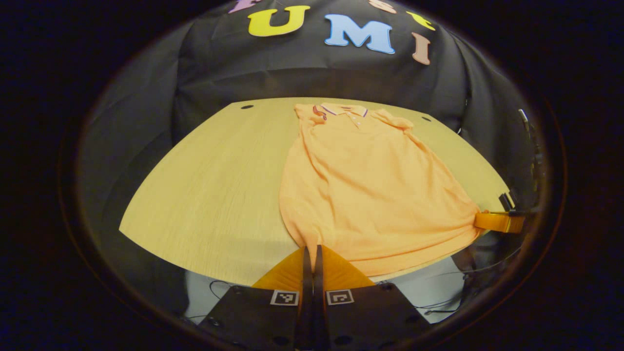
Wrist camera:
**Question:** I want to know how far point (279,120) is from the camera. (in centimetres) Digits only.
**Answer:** 43.3

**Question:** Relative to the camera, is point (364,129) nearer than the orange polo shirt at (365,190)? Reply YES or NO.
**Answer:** NO

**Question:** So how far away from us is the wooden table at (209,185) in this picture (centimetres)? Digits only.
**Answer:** 22.7

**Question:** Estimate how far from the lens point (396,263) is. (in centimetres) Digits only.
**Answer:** 13.6

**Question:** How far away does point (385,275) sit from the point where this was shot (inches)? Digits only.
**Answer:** 5.0

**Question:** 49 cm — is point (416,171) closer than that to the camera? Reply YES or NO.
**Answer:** YES

